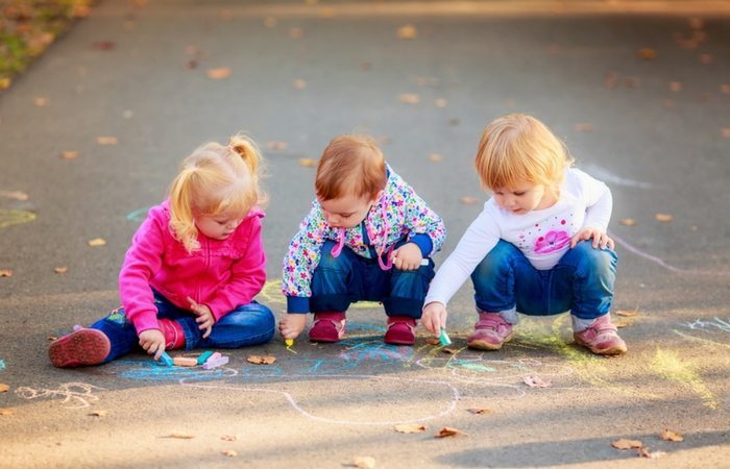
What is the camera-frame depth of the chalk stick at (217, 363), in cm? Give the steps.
Edge pixels: (201, 367), (229, 357)
Real size across the view ≈ 11.3 cm
Apparent size = √((229 - 201)² + (367 - 357)²) = 30 px
Focal length ≈ 1980 px
Distance = focal length × real size / apparent size = 1980 × 11.3 / 30 = 745.8 cm
